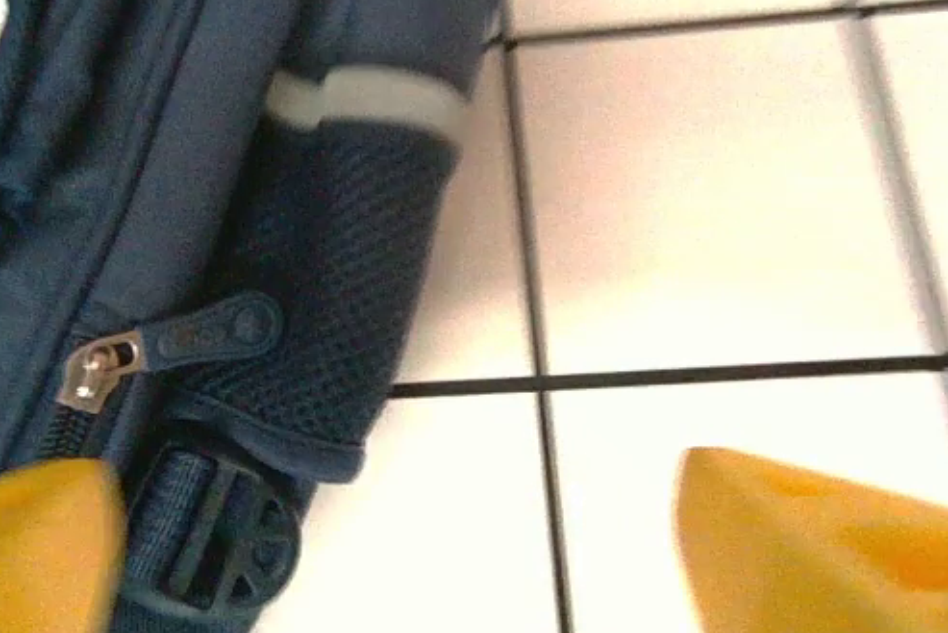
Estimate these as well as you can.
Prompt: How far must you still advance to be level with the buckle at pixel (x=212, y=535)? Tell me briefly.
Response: The buckle at pixel (x=212, y=535): 36mm.

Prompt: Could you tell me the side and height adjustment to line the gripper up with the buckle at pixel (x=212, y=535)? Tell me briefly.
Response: The offset is 33mm left and 50mm down.

